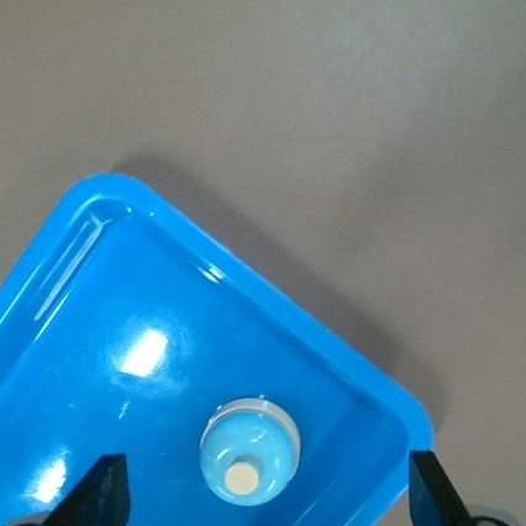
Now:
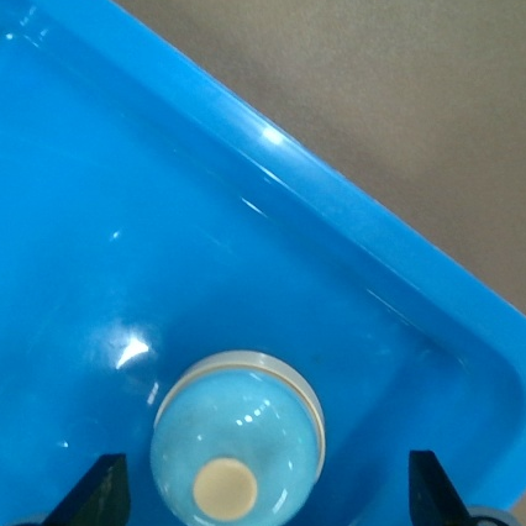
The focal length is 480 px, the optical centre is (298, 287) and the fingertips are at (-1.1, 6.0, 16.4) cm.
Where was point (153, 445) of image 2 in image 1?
[202, 451]
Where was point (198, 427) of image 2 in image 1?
[227, 444]
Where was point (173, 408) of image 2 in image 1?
[214, 431]
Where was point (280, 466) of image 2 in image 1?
[272, 467]
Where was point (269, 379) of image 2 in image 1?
[268, 417]
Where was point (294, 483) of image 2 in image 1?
[279, 476]
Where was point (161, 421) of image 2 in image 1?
[206, 438]
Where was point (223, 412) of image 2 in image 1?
[241, 435]
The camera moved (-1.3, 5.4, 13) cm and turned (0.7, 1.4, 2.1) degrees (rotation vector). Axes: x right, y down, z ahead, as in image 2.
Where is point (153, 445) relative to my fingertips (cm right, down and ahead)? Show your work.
In image 1: (202, 451)
Lens distortion: small
Without the rotation = (202, 451) rotated by (-0.7, -1.4, -2.1) degrees = (196, 462)
Shift in x = 196 - 153 = 43 px
Pixels from centre = 196 - 298 = -102 px
Depth = (focal length · move right - pixels from centre · move ahead) / shift = (480 · (-1.3) - (-102) · 13) / 43 = (-624 - (-1326)) / 43 = 702 / 43 = 16.3 cm
Right of the camera = (x - centre x) · depth / focal length = (153 - 298) · 16.3 / 480 = -4.9 cm
Down from the camera = (y - centre y) · depth / focal length = (445 - 287) · 16.3 / 480 = 5.4 cm
From the fingertips = (right, down, depth) - fingertips = (-4.9, 5.4, 16.3) - (-1.1, 6.0, 16.4) = (-3.8, -0.6, -0.1) cm
Between the fingers? maybe
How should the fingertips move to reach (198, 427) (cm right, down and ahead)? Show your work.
In image 1: (227, 444)
Lens distortion: small
Without the rotation = (227, 444) rotated by (-0.7, -1.4, -2.1) degrees = (221, 454)
Shift in y = 454 - 427 = 27 px
Pixels from centre = 454 - 287 = 167 px
Depth = (focal length · move down - pixels from centre · move ahead) / shift = (480 · 5.4 - 167 · 13) / 27 = (2592 - 2171) / 27 = 421 / 27 = 15.6 cm
Right of the camera = (x - centre x) · depth / focal length = (198 - 298) · 15.6 / 480 = -3.2 cm
Down from the camera = (y - centre y) · depth / focal length = (427 - 287) · 15.6 / 480 = 4.5 cm
From the fingertips = (right, down, depth) - fingertips = (-3.2, 4.5, 15.6) - (-1.1, 6.0, 16.4) = (-2.1, -1.5, -0.8) cm
Between the fingers? maybe
